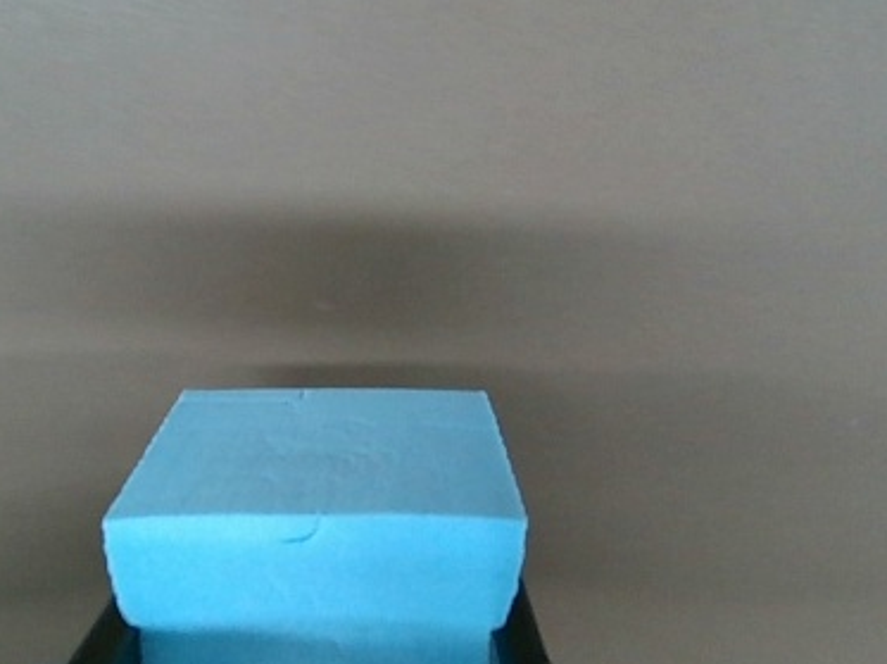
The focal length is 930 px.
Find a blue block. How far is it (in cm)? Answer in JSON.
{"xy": [312, 546], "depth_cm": 14.1}
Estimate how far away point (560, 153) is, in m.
0.238
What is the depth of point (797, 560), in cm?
26.5
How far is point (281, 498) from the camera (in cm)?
14.6
